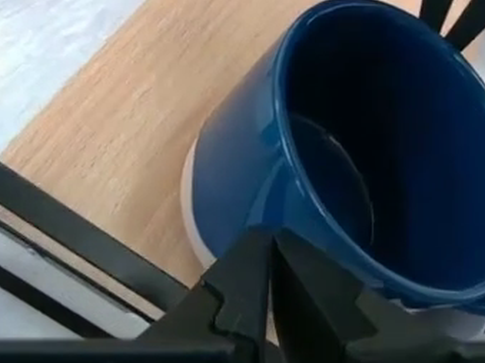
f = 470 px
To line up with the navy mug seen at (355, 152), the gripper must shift right.
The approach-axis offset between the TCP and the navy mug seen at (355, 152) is 112 mm.
